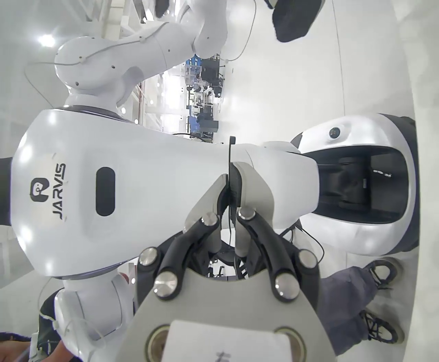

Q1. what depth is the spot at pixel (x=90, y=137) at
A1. 22.7 cm

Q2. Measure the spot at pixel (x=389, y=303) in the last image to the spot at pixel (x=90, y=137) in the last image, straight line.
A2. 127.5 cm

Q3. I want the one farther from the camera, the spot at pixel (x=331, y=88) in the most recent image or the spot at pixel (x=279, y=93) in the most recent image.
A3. The spot at pixel (x=279, y=93) in the most recent image

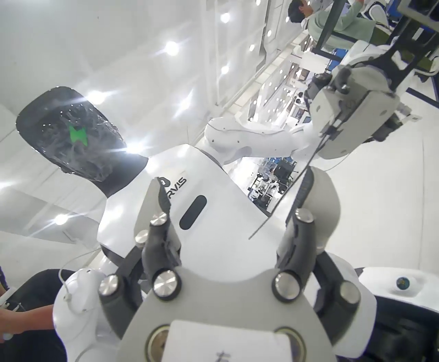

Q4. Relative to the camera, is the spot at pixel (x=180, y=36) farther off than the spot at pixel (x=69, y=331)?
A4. Yes

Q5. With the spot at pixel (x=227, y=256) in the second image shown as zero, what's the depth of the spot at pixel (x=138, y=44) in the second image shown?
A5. 229.6 cm

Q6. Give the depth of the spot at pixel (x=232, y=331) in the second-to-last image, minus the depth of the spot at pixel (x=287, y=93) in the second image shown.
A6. -593.1 cm

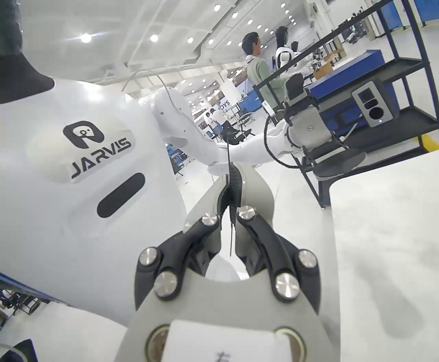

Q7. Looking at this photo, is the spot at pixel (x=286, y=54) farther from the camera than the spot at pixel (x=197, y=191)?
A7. No

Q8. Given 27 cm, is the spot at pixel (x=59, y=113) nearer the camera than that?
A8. Yes

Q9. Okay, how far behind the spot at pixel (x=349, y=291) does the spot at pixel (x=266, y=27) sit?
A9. 478.9 cm

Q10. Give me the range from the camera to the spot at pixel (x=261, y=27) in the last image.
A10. 508.4 cm

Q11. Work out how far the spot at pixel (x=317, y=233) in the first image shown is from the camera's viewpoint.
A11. 77.3 cm

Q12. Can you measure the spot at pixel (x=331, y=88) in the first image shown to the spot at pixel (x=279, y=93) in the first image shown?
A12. 71.4 cm

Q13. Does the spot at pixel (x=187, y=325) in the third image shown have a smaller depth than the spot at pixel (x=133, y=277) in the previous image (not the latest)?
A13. Yes

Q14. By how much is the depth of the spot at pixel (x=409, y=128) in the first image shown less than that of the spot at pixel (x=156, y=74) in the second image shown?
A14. 259.1 cm

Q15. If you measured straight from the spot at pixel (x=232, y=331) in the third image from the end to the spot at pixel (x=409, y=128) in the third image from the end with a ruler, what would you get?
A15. 79.9 cm

